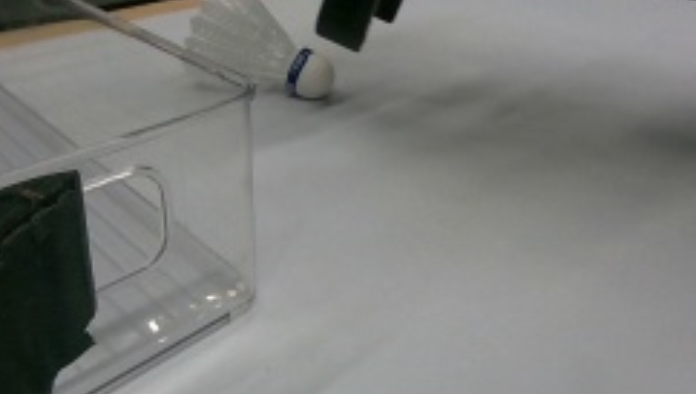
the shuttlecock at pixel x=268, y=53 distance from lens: 34.7 cm
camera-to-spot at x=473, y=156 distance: 31.1 cm
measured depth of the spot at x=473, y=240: 25.3 cm
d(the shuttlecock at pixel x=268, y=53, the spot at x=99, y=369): 21.3 cm
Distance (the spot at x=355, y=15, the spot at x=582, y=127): 14.9 cm
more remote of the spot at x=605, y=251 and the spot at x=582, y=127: The spot at x=582, y=127
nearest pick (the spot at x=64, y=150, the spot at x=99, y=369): The spot at x=99, y=369
